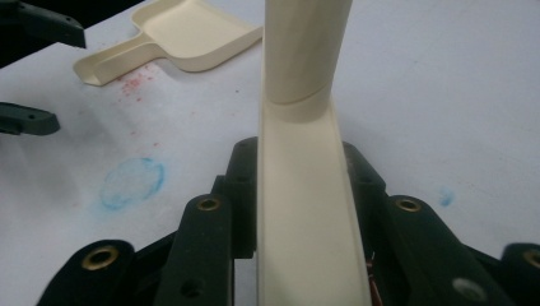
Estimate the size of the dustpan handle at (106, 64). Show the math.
Actual span ≈ 8.3 cm
Endpoints: (80, 78), (152, 42)
Span in pixels = √((152 − 80)² + (78 − 42)²) = 80 px
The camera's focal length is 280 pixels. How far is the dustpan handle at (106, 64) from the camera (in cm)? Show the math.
Distance from the camera = focal length × actual span ÷ span in pixels = 280 × 8.3 ÷ 80 = 29.1 cm
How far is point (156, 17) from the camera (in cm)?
36.3
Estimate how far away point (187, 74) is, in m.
0.280
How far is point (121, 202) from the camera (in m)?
0.194
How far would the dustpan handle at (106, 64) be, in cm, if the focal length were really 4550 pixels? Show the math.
Distance from the camera = focal length × actual span ÷ span in pixels = 4550 × 8.3 ÷ 80 = 472.1 cm
